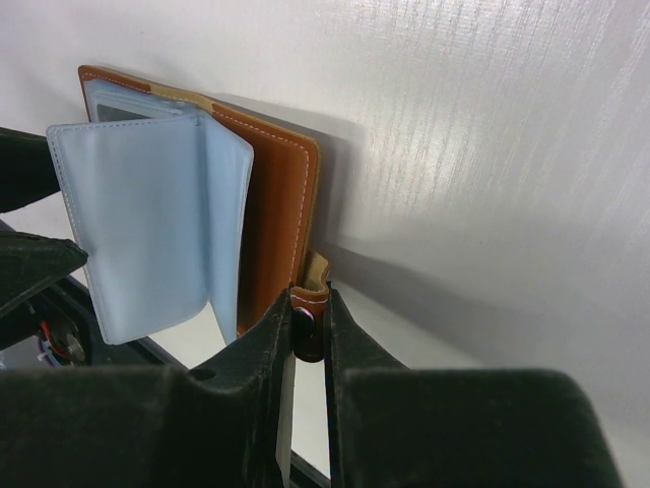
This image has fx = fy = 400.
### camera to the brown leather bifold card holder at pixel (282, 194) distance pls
roughly 13.9 centimetres

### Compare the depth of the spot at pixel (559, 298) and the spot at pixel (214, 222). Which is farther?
the spot at pixel (214, 222)

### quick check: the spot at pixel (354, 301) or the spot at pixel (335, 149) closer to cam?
the spot at pixel (335, 149)

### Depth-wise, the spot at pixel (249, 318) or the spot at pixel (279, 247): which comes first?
the spot at pixel (279, 247)

